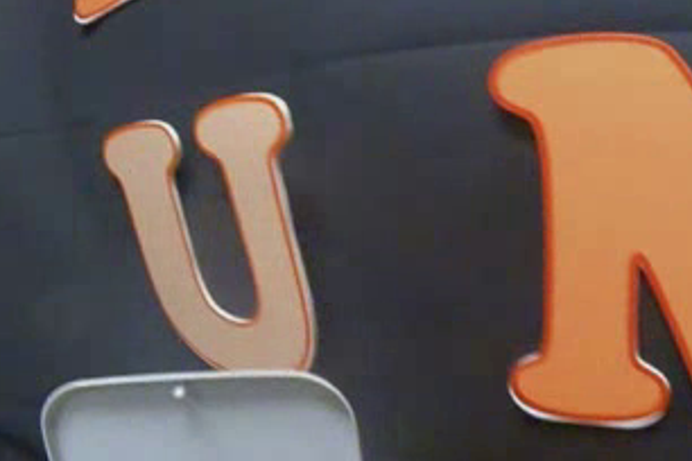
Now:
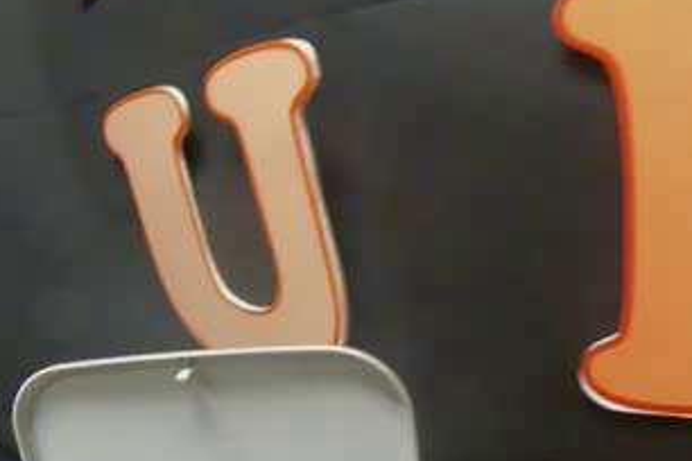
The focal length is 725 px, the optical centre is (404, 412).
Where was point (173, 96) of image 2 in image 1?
[165, 130]
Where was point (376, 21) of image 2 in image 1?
[343, 75]
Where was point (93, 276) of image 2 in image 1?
[93, 284]
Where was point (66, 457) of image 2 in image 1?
[82, 457]
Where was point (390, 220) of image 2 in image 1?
[351, 251]
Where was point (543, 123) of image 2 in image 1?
[483, 168]
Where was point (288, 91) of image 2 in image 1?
[265, 140]
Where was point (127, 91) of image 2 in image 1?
[124, 120]
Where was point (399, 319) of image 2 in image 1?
[360, 334]
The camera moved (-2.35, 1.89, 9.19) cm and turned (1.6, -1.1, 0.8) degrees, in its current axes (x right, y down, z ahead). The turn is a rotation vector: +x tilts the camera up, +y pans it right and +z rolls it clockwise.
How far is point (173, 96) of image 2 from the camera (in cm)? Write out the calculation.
In image 1: (165, 130)
Lens distortion: too large to triangulate
Estimated depth ~ 54.2 cm
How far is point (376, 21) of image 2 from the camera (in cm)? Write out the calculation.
In image 1: (343, 75)
Lens distortion: too large to triangulate
Estimated depth ~ 43.1 cm
